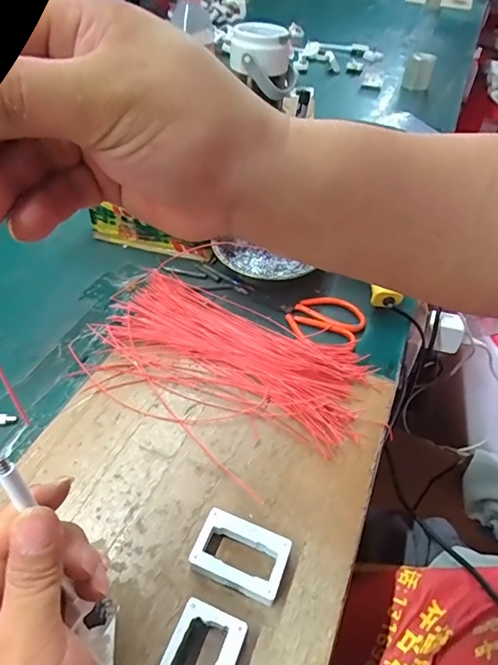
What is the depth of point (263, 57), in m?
0.608
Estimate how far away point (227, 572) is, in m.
0.299
